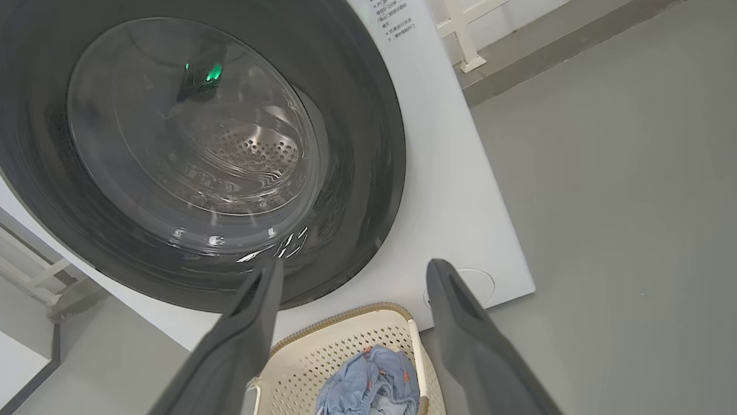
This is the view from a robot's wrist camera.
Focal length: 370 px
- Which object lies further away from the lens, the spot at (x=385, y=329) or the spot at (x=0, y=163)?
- the spot at (x=385, y=329)
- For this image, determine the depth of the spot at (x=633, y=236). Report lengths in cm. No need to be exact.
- 59 cm
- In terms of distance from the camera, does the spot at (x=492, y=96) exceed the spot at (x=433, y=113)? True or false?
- true
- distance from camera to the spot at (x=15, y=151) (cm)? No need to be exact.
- 37 cm
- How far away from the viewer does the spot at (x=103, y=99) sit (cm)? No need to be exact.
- 40 cm
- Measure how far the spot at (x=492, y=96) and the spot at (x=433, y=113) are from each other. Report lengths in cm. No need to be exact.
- 82 cm
